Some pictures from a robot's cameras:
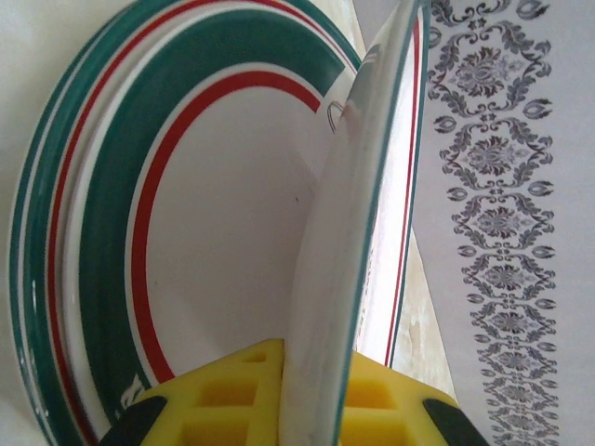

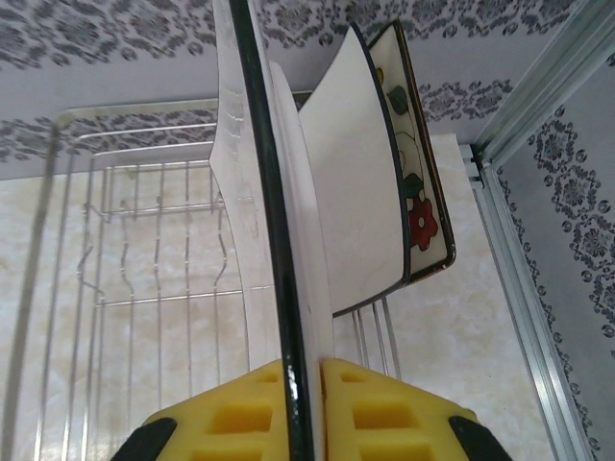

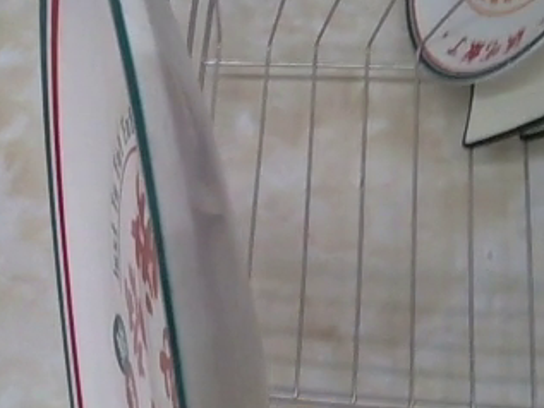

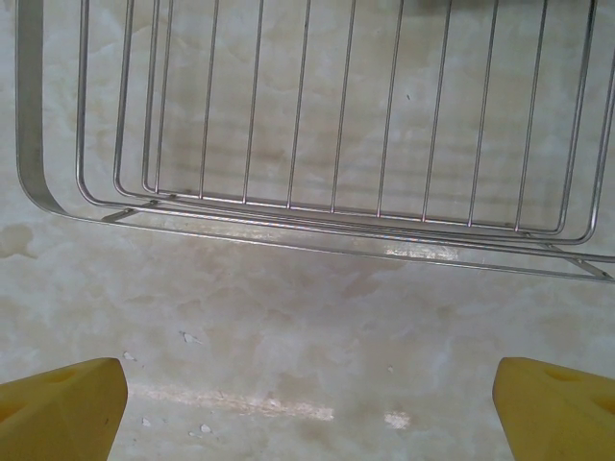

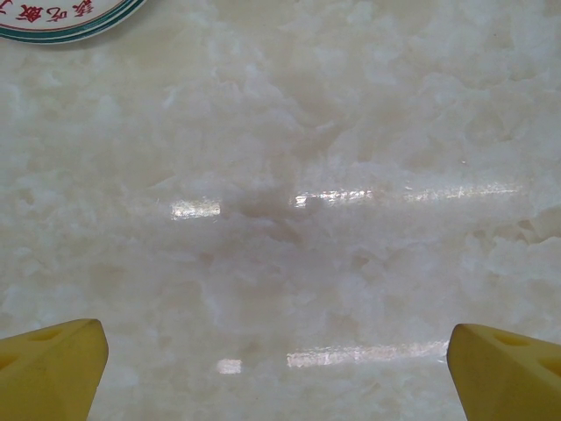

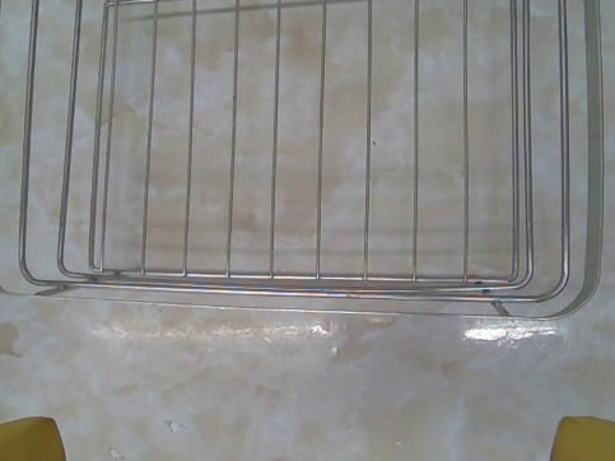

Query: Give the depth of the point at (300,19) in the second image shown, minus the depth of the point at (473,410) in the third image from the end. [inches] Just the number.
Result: 1.8
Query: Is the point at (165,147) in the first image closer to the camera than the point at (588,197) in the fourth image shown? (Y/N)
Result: Y
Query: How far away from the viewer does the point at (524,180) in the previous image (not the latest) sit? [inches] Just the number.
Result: 10.4
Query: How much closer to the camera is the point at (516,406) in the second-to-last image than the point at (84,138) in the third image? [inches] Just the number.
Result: 3.9
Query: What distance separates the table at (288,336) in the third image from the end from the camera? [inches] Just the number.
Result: 11.1
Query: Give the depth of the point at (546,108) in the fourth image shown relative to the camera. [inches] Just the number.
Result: 10.3
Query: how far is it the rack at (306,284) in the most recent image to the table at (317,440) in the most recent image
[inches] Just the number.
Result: 4.1
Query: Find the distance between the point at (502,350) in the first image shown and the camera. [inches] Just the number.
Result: 14.7
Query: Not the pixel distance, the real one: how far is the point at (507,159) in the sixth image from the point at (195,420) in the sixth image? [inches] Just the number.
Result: 10.8
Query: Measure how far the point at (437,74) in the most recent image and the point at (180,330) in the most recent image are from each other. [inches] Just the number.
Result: 9.9
